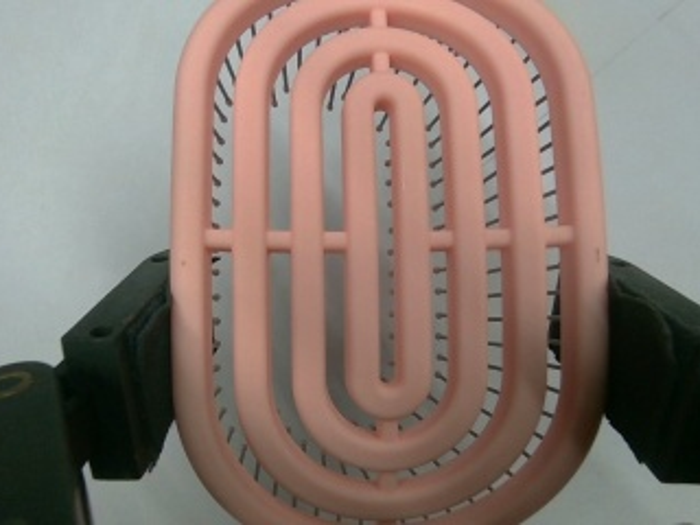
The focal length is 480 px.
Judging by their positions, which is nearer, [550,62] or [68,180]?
[550,62]

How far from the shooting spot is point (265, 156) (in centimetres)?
7.8

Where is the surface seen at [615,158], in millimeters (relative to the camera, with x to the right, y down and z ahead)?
(96, -38, 173)

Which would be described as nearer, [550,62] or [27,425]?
[27,425]

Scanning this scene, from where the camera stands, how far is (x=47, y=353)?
0.132 meters

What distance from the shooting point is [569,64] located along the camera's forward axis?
79 millimetres

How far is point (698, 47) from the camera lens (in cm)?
19.2

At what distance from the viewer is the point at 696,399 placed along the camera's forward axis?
0.062 meters

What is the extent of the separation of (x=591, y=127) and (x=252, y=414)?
7.0 centimetres

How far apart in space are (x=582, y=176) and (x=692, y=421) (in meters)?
0.038

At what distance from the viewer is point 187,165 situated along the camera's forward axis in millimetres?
73

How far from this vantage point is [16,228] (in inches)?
5.54

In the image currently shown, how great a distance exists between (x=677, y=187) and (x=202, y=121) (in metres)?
0.172

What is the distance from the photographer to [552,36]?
0.081 m

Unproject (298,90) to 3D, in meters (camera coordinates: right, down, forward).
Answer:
(-0.009, -0.029, 0.081)

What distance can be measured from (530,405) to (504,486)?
1.5 cm

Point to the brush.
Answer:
(383, 219)

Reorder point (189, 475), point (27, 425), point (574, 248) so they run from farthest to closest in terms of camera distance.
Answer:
point (189, 475) > point (574, 248) > point (27, 425)
